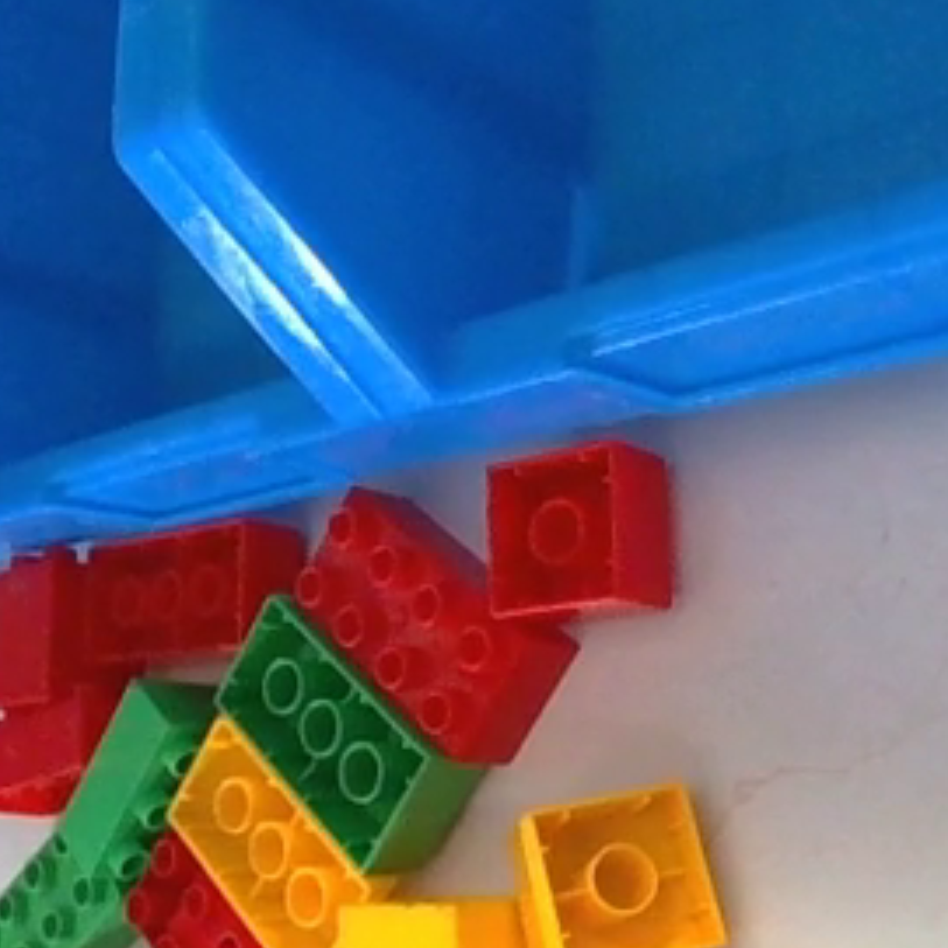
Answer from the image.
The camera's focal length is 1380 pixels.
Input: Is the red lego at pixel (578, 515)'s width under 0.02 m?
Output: no
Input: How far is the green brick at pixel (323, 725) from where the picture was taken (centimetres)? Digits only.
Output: 31.4
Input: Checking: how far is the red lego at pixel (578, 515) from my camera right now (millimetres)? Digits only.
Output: 269
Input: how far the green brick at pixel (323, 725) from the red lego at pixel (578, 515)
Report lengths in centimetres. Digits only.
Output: 8.4
